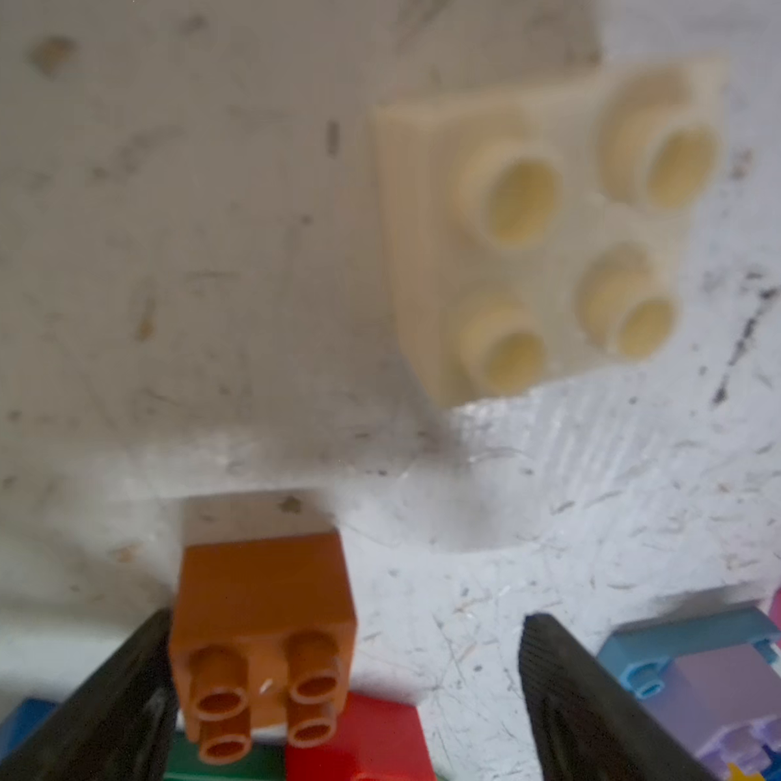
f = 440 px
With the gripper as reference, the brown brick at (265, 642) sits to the left.
